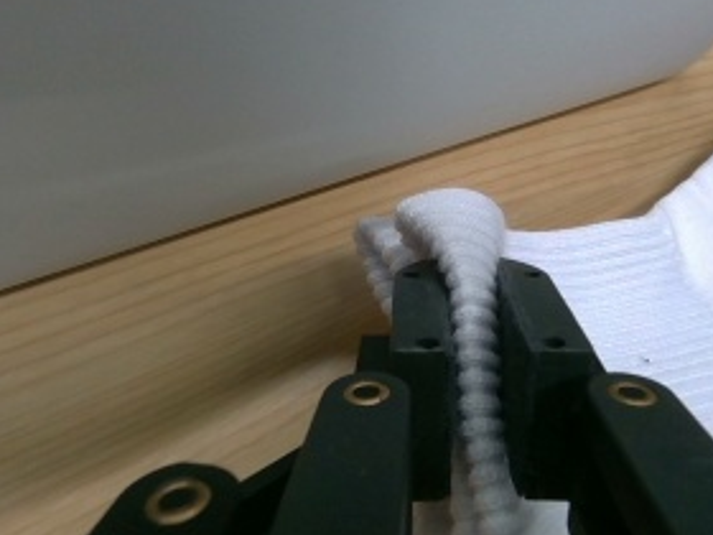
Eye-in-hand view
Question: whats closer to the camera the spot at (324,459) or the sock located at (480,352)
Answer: It looks like the spot at (324,459) is nearer.

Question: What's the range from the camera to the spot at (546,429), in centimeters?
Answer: It's 7.7 centimeters away.

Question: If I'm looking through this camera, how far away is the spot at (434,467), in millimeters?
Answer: I'd say 79 millimeters.

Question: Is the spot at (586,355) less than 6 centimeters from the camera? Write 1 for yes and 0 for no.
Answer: 0

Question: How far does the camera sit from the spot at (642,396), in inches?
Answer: Maybe 2.7 inches.

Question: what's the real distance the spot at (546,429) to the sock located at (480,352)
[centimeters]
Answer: I'd say 1.9 centimeters.

